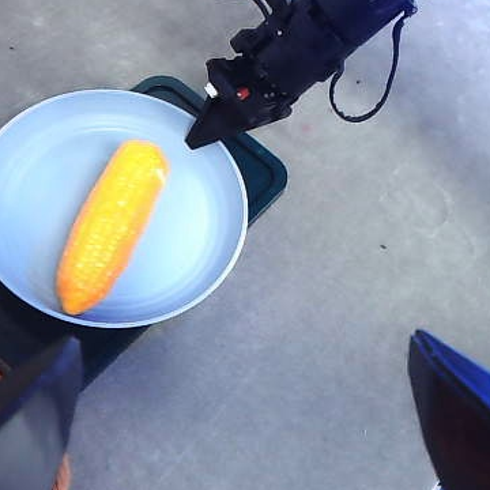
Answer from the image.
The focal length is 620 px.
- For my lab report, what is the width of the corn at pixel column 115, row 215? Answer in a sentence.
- In reality, the corn at pixel column 115, row 215 is 4.6cm wide.
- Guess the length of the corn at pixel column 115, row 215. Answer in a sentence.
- A ruler laid along the corn at pixel column 115, row 215 would read about 14.3cm.
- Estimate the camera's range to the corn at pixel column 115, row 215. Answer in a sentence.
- The estimated depth of the corn at pixel column 115, row 215 from the camera is 43.9cm.
